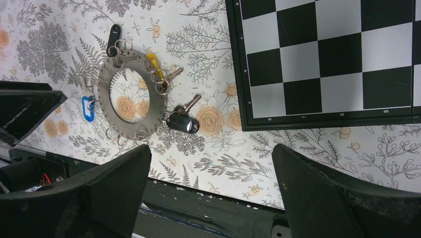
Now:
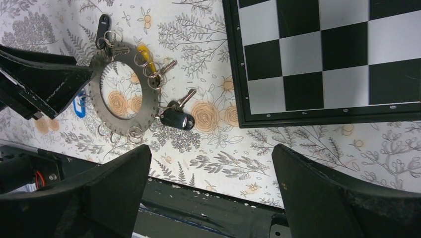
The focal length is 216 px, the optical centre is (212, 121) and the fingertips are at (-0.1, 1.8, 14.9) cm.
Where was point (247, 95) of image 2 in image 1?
[250, 100]
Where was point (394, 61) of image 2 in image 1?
[385, 68]
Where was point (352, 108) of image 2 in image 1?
[348, 112]
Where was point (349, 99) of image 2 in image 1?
[346, 104]
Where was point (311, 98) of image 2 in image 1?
[310, 103]
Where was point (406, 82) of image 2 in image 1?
[397, 88]
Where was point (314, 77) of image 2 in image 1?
[312, 83]
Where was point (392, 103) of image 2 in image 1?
[385, 107]
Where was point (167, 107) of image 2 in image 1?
[173, 111]
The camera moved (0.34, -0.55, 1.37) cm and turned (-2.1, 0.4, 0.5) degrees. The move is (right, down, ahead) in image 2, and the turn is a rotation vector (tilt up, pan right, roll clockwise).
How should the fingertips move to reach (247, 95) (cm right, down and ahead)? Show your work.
In image 1: (250, 100)
Lens distortion: small
Corrected for the turn = (250, 100) rotated by (2.1, -0.4, -0.5) degrees = (248, 92)
Shift in y = 92 − 95 = -3 px, too small to triangulate
Depth ≈ 23.0 cm
Right of the camera = (x − centre x) × depth ÷ focal length = (247 − 212) × 23.0 ÷ 216 = 3.7 cm
Down from the camera = (y − centre y) × depth ÷ focal length = (95 − 121) × 23.0 ÷ 216 = -2.8 cm
Offset = (right, down, depth) − fingertips = (3.7, -2.8, 23.0) − (-0.1, 1.8, 14.9) = (3.8, -4.6, 8.1) cm
Between the fingers? no
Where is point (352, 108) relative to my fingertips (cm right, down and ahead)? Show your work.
In image 1: (348, 112)
Lens distortion: small
Corrected for the turn = (348, 112) rotated by (2.1, -0.4, -0.5) degrees = (346, 103)
Shift in x = 346 − 352 = -6 px, too small to triangulate
Depth ≈ 19.6 cm
Right of the camera ≈ 12.9 cm
Down from the camera ≈ -1.2 cm
Offset = (right, down, depth) − fingertips = (12.9, -1.2, 19.6) − (-0.1, 1.8, 14.9) = (13.0, -3.0, 4.7) cm
Between the fingers? no
